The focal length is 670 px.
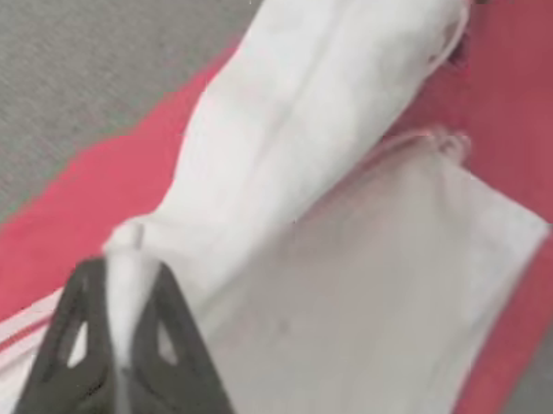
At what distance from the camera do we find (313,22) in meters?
0.15

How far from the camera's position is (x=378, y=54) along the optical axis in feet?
0.48

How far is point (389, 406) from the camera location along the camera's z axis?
0.634 ft

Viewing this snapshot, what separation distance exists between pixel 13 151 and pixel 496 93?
0.561 ft

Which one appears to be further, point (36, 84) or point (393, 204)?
point (36, 84)

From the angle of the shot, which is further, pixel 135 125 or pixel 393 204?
pixel 135 125

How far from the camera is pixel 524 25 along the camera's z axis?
27.6 centimetres

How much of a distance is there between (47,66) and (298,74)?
133 millimetres

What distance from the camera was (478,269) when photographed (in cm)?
20.8

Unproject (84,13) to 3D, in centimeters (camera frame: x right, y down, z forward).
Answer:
(-7.4, -7.6, 25.3)

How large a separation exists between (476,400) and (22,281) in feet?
0.45

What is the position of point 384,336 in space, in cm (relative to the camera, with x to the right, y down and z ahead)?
(2.9, 3.6, 19.8)

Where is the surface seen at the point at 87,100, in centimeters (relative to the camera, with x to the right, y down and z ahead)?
(-6.7, -3.8, 23.3)

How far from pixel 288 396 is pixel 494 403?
0.217ft

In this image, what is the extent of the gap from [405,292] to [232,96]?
0.09 m

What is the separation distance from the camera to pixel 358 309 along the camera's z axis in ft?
0.65

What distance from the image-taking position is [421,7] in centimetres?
15.5

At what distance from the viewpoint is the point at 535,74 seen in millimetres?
267

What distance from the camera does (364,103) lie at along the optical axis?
141 millimetres

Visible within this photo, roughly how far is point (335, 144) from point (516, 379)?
0.12 m
